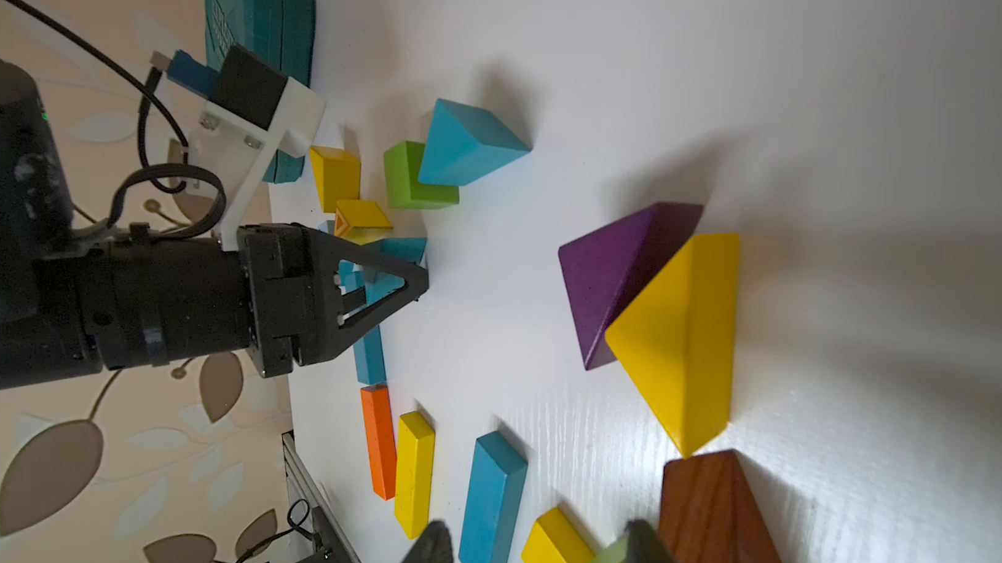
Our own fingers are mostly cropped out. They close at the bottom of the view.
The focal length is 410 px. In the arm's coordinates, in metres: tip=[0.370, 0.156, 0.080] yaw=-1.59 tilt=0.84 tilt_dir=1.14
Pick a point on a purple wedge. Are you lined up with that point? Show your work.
Purple wedge: at (623, 282)
Where the gripper would land if lowered vertically: (681, 444)
Error right in the image ≈ -0.008 m
Error up in the image ≈ 0.054 m
Image right, in the arm's axes = (cos(yaw), sin(yaw)) = (cos(-1.59), sin(-1.59)) = (-0.019, -1.000)
Image up, in the arm's axes = (-sin(yaw), cos(yaw)) = (1.000, -0.019)
Move = error right × image right + error up × image up = -0.008 × (-0.019, -1.000) + 0.054 × (1.000, -0.019) = (0.054, 0.007) m
Target = tip + move = (0.370, 0.156) + (0.054, 0.007) = (0.424, 0.163) m
Length of the move = √(0.054² + 0.007²) = 0.054 m
Lined up (within 0.02 m)? 0.054 ≥ 0.02, so no
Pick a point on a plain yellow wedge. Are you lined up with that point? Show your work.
Plain yellow wedge: at (680, 341)
Where the gripper would land if lowered vertically: (681, 444)
Error right in the image ≈ 0.010 m
Error up in the image ≈ 0.040 m
Image right, in the arm's axes = (cos(yaw), sin(yaw)) = (cos(-1.59), sin(-1.59)) = (-0.019, -1.000)
Image up, in the arm's axes = (-sin(yaw), cos(yaw)) = (1.000, -0.019)
Move = error right × image right + error up × image up = 0.010 × (-0.019, -1.000) + 0.040 × (1.000, -0.019) = (0.040, -0.011) m
Target = tip + move = (0.370, 0.156) + (0.040, -0.011) = (0.410, 0.145) m
Length of the move = √(0.040² + (-0.011)²) = 0.041 m
Lined up (within 0.02 m)? 0.041 ≥ 0.02, so no
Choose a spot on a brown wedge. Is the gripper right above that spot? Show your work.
Brown wedge: at (730, 544)
Where the gripper would land if lowered vertically: (681, 444)
Error right in the image ≈ 0.024 m
Error up in the image ≈ -0.015 m
Image right, in the arm's axes = (cos(yaw), sin(yaw)) = (cos(-1.59), sin(-1.59)) = (-0.019, -1.000)
Image up, in the arm's axes = (-sin(yaw), cos(yaw)) = (1.000, -0.019)
Move = error right × image right + error up × image up = 0.024 × (-0.019, -1.000) + (-0.015) × (1.000, -0.019) = (-0.015, -0.024) m
Target = tip + move = (0.370, 0.156) + (-0.015, -0.024) = (0.355, 0.132) m
Length of the move = √((-0.015)² + (-0.024)²) = 0.028 m
Lined up (within 0.02 m)? 0.028 ≥ 0.02, so no
